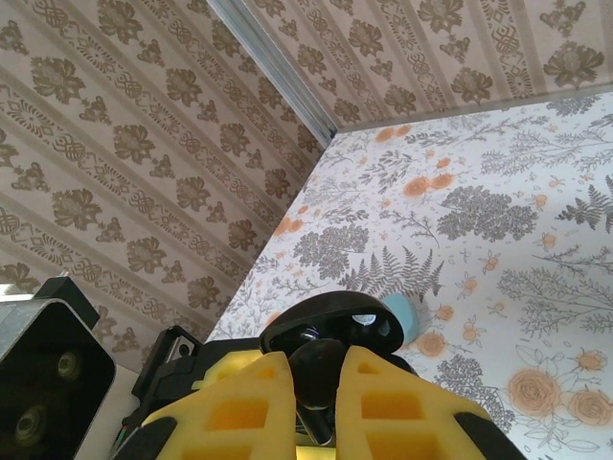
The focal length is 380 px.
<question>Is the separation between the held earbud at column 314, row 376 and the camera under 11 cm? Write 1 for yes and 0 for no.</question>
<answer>1</answer>
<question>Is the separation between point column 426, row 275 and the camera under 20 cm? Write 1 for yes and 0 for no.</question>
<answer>0</answer>
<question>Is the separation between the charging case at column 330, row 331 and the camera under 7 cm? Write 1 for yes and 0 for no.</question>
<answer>0</answer>
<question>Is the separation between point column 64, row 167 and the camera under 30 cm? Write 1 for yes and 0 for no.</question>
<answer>0</answer>
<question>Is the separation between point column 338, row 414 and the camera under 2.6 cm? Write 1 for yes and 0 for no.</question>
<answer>0</answer>
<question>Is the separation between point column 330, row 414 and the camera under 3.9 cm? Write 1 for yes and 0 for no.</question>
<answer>0</answer>
